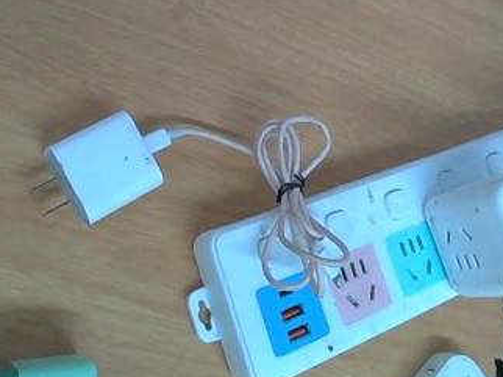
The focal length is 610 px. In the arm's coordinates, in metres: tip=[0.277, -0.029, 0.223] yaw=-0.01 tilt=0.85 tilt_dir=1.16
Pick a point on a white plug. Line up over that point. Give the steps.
White plug: at (103, 171)
Going straight down, the gripper lands at: (27, 314)
Error right in the picture: about 0.025 m
Error up in the picture: about 0.065 m
Picture right, in the arm's axes = (cos(yaw), sin(yaw)) = (cos(-0.01), sin(-0.01)) = (1.000, -0.010)
Picture up, in the arm's axes = (-sin(yaw), cos(yaw)) = (0.010, 1.000)
Move = error right * picture right + error up * picture up = 0.025 * (1.000, -0.010) + 0.065 * (0.010, 1.000) = (0.026, 0.065) m
Target = tip + move = (0.277, -0.029) + (0.026, 0.065) = (0.303, 0.036) m
Length of the move = sqrt(0.026^2 + 0.065^2) = 0.070 m
Lined up before the move (within 0.02 m)? 0.070 >= 0.02, so no
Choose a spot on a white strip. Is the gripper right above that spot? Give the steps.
White strip: at (399, 244)
Going straight down, the gripper lands at: (27, 314)
Error right in the picture: about 0.191 m
Error up in the picture: about 0.039 m
Picture right, in the arm's axes = (cos(yaw), sin(yaw)) = (cos(-0.01), sin(-0.01)) = (1.000, -0.010)
Picture up, in the arm's axes = (-sin(yaw), cos(yaw)) = (0.010, 1.000)
Move = error right * picture right + error up * picture up = 0.191 * (1.000, -0.010) + 0.039 * (0.010, 1.000) = (0.191, 0.037) m
Target = tip + move = (0.277, -0.029) + (0.191, 0.037) = (0.468, 0.008) m
Length of the move = sqrt(0.191^2 + 0.037^2) = 0.195 m
Lined up (within 0.02 m)? 0.195 >= 0.02, so no
